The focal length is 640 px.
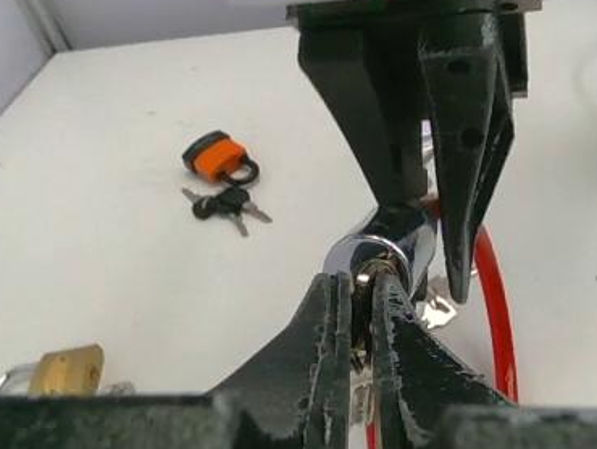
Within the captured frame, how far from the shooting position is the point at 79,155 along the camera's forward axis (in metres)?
0.660

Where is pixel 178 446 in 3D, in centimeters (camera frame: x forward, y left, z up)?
(3.4, 0.6, -1.1)

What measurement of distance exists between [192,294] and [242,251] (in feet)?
0.168

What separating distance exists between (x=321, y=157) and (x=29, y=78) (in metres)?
0.473

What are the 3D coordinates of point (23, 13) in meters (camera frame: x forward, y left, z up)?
(0.850, 0.355, 0.273)

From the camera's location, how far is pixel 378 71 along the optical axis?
0.200 meters

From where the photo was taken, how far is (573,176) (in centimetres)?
47.1

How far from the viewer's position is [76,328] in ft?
1.592

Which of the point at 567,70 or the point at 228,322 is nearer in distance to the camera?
the point at 228,322

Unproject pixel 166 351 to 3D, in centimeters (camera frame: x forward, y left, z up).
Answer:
(44.8, 8.9, -8.7)

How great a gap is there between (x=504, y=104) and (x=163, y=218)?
1.240ft

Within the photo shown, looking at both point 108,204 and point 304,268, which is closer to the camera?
point 304,268

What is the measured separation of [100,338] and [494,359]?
279 millimetres

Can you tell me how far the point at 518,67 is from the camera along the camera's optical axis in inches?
9.25

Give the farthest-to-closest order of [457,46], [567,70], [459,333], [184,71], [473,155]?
[184,71]
[567,70]
[459,333]
[473,155]
[457,46]

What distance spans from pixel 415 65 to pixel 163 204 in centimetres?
39.7

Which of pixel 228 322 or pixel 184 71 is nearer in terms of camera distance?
pixel 228 322

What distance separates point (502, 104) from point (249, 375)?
177 mm

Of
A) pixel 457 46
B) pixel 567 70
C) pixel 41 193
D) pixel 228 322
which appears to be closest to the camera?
pixel 457 46

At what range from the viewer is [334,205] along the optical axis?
20.19 inches

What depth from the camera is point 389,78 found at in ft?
0.685

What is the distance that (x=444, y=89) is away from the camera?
19.2cm

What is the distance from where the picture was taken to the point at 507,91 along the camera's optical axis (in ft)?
0.741
